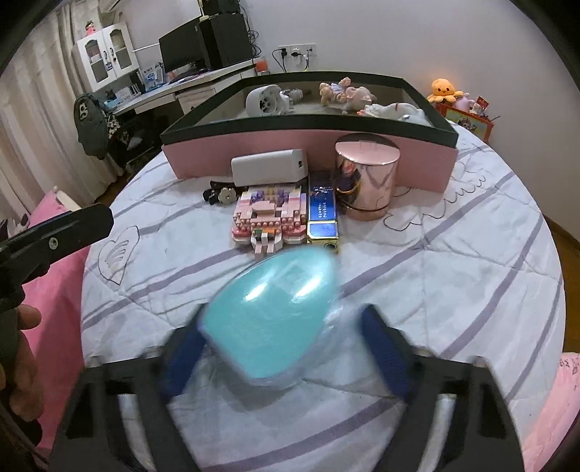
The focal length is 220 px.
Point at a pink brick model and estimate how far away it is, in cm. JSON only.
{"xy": [268, 215], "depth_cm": 13.9}
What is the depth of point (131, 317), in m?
0.126
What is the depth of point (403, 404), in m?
0.078
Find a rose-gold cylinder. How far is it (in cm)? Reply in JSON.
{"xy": [367, 159], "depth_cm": 12.2}
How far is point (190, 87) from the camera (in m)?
0.898
